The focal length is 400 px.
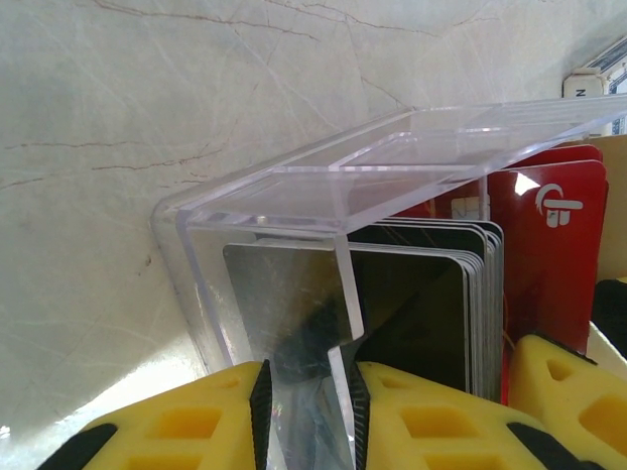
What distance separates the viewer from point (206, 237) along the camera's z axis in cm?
9.8

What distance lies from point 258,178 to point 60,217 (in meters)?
0.046

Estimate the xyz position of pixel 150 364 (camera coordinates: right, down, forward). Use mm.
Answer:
(-41, 32, 98)

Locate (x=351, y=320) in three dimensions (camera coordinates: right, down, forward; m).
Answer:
(0.008, 0.018, 0.085)

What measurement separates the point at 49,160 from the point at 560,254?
0.112 m

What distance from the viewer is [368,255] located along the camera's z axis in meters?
0.077

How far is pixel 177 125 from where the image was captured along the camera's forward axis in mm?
89

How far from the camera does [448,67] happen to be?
0.475 feet

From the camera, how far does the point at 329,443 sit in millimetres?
104

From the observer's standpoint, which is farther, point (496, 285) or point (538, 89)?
point (538, 89)

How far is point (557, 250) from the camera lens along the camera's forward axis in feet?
0.300

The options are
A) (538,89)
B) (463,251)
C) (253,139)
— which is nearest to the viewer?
(463,251)

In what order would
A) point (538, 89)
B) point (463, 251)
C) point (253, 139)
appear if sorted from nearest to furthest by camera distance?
1. point (463, 251)
2. point (253, 139)
3. point (538, 89)

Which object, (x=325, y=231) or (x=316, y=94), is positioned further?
(x=316, y=94)

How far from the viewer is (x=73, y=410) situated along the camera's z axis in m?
0.089

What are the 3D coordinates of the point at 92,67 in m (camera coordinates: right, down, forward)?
(-0.044, -0.033, 0.077)

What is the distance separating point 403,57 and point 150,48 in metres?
0.082

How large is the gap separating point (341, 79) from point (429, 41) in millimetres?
43

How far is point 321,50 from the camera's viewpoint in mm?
109

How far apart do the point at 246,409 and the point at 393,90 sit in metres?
0.106

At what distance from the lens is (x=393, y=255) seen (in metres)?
0.074

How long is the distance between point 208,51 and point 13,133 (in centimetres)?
4.3
